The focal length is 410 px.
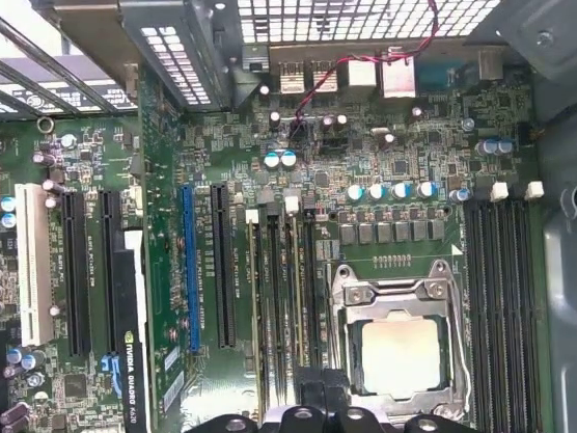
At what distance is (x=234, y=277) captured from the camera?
231 mm

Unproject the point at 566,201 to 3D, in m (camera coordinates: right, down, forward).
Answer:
(0.151, -0.008, 0.220)

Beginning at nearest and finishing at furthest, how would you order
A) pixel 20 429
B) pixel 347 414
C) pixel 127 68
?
pixel 347 414 < pixel 127 68 < pixel 20 429

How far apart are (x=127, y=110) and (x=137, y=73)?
0.216ft

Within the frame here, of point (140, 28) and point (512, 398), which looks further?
point (512, 398)

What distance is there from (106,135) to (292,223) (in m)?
0.116

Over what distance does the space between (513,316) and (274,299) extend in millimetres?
136

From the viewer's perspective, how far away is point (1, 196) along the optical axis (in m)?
0.229

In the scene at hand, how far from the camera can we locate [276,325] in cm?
22.9

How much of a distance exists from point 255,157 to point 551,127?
163 millimetres

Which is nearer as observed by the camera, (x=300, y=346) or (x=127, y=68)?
(x=127, y=68)

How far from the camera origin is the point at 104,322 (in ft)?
0.746

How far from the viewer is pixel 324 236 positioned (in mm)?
234

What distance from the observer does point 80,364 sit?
0.227 meters

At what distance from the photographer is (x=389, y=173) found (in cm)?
23.7

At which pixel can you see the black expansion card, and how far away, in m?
(129, 283), 0.162 m

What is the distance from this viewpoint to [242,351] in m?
0.230

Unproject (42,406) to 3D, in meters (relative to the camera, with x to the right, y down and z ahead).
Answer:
(-0.137, 0.106, 0.226)
